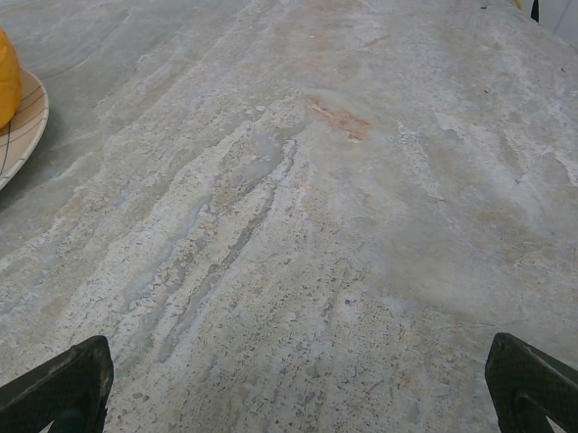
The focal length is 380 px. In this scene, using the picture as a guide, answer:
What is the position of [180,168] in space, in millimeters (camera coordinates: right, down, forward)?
(-57, -25, 203)

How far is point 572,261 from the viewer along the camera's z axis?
0.150 metres

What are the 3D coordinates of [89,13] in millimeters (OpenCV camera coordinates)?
(-197, -200, 375)

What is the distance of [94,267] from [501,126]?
0.218m

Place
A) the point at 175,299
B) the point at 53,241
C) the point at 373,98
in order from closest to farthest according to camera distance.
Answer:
the point at 175,299, the point at 53,241, the point at 373,98

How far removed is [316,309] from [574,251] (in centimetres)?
10.8

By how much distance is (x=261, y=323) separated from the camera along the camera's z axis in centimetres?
14.0

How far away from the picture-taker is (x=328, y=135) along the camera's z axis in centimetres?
21.5

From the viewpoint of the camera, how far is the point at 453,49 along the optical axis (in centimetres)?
27.5

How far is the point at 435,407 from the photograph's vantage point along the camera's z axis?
0.386ft

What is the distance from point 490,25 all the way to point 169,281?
30.9cm

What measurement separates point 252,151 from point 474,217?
116 millimetres

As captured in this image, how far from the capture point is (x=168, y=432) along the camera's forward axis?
0.118 metres

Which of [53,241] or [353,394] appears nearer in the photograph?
[353,394]

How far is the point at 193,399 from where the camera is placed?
12.4 cm

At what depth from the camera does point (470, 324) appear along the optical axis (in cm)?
13.5

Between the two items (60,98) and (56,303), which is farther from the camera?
(60,98)

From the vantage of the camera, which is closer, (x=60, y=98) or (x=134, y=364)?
(x=134, y=364)

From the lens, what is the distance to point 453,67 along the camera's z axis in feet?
0.849

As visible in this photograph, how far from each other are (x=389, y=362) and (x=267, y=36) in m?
0.271

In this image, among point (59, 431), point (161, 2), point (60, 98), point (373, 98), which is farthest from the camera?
point (161, 2)

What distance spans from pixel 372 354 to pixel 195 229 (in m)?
0.093

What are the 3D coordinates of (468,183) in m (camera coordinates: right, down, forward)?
(0.086, -0.016, 0.182)
